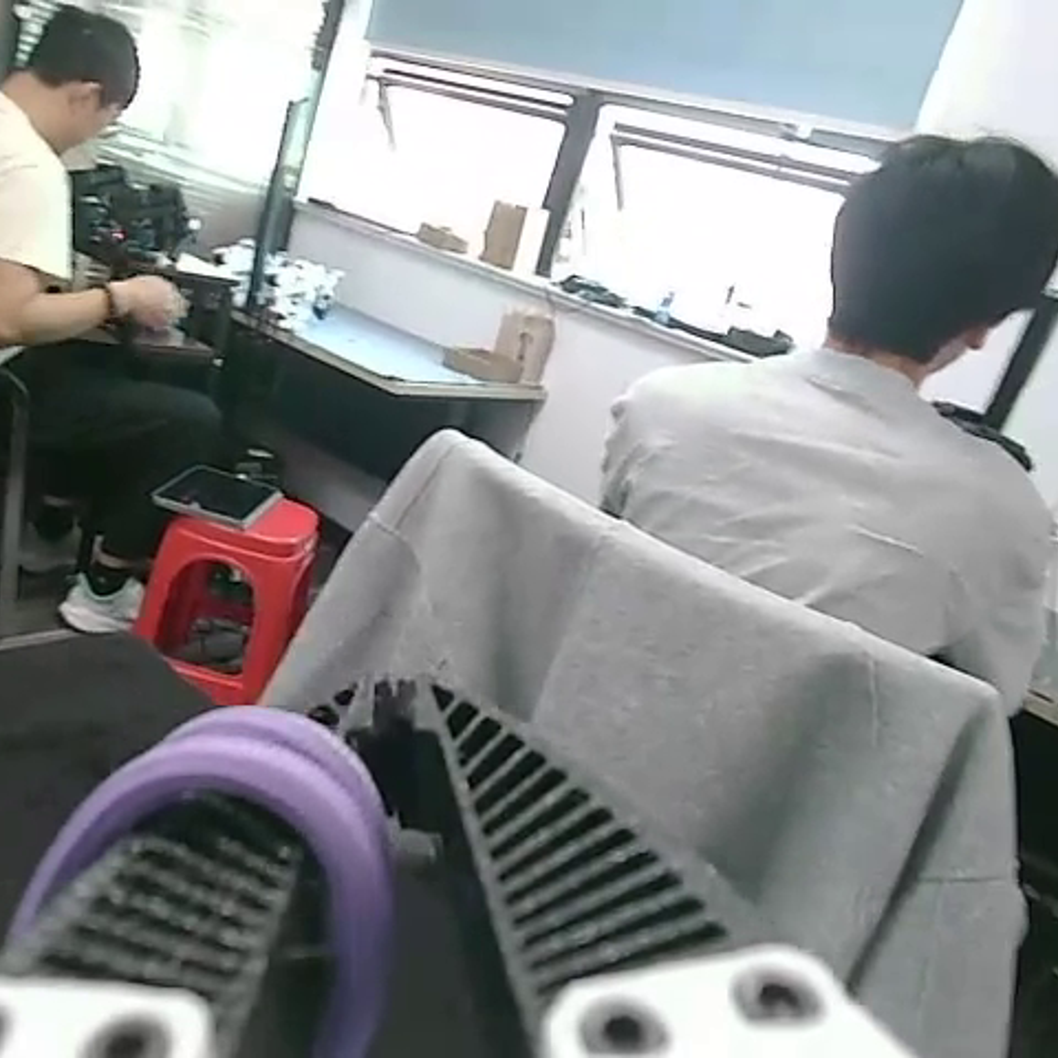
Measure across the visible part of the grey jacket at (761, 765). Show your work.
True size ≈ 55.4 cm
Edges: (352, 545), (1021, 906)
Size in the image = √((1021 − 352)² + (906 − 545)²) = 760 px
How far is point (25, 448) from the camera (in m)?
1.816
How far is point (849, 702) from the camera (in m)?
0.636
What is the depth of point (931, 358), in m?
0.997
